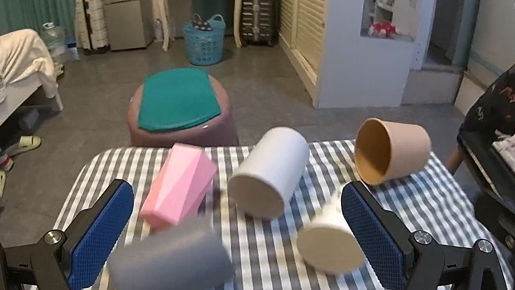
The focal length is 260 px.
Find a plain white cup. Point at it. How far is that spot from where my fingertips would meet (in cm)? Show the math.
Where the fingertips would meet: at (236, 177), depth ≈ 13.1 cm
Plain white cup: at (267, 170), depth ≈ 26.1 cm
Forward = object depth - fingertip depth = 26.1 - 13.1 = 13.0 cm
Right of the fingertips ≈ 3.2 cm
Down from the fingertips ≈ 2.8 cm
Straight-line distance = sqrt(forward^2 + right^2 + down^2) = sqrt(13.0^2 + 3.2^2 + 2.8^2) = 13.7 cm
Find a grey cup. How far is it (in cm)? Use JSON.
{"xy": [170, 263], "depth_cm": 17.5}
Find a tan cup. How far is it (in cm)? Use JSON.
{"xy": [393, 152], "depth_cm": 26.7}
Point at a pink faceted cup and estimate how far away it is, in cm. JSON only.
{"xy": [180, 185], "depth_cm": 26.6}
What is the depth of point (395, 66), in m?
1.313
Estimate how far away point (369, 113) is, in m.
1.422
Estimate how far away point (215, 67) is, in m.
2.009
